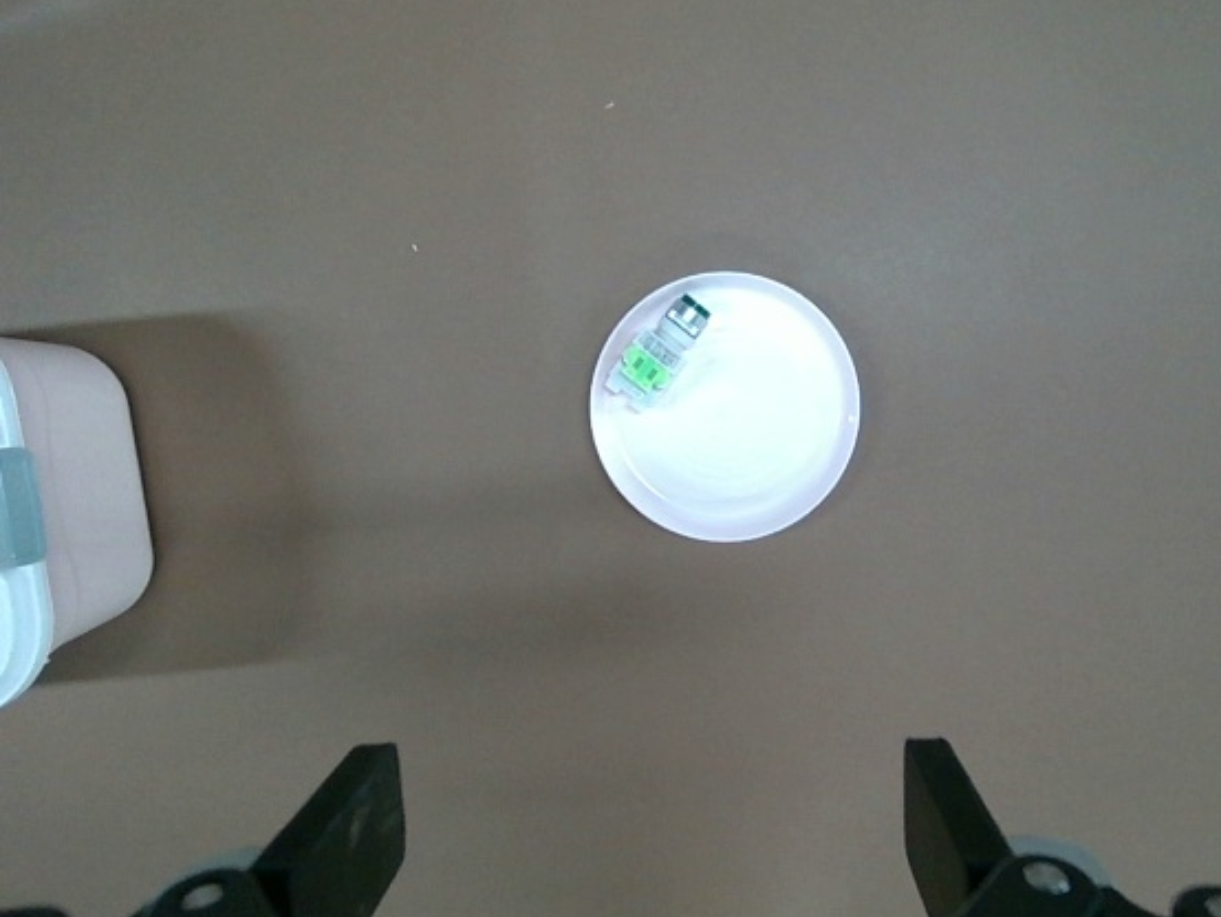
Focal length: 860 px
> Can you estimate how wide the pink plate at (750, 457) actually is? Use inches.
7.3
> Measure how far the green-and-white component at (660, 353) and the white box at (56, 510) are from each other. Use inches.
14.7
